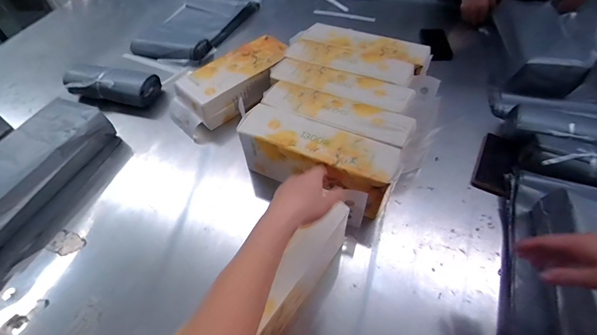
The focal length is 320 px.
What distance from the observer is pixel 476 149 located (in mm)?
763

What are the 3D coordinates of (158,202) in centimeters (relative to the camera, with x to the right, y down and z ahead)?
(-30.1, 7.5, 67.9)

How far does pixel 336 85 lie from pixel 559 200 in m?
0.463

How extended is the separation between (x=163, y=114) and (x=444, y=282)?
2.520 ft

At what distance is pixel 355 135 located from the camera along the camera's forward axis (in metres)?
0.606

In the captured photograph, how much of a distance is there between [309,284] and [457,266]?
11.04 inches

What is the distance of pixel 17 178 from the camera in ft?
2.068

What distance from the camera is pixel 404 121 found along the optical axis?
621 millimetres

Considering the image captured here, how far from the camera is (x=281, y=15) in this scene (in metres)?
1.201

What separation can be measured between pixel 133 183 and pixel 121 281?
232mm

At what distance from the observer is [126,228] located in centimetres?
63.7

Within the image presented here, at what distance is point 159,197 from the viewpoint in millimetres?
689

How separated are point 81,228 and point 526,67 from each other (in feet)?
3.583

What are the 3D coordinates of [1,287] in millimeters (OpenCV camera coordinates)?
(-544, 221, 579)

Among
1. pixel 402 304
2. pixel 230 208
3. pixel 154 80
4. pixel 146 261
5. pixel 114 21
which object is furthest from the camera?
pixel 114 21

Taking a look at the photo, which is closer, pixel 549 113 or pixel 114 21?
pixel 549 113

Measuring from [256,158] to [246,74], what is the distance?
25.1 cm

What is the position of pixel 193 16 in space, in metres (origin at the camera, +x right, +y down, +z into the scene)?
(-0.380, -0.547, 1.146)

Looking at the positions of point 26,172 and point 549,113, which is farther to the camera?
point 549,113

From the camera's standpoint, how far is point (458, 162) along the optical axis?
731 millimetres

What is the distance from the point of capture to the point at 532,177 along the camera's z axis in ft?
2.101

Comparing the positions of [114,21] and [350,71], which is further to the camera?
[114,21]

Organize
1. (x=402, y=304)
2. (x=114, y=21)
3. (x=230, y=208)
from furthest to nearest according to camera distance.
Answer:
1. (x=114, y=21)
2. (x=230, y=208)
3. (x=402, y=304)
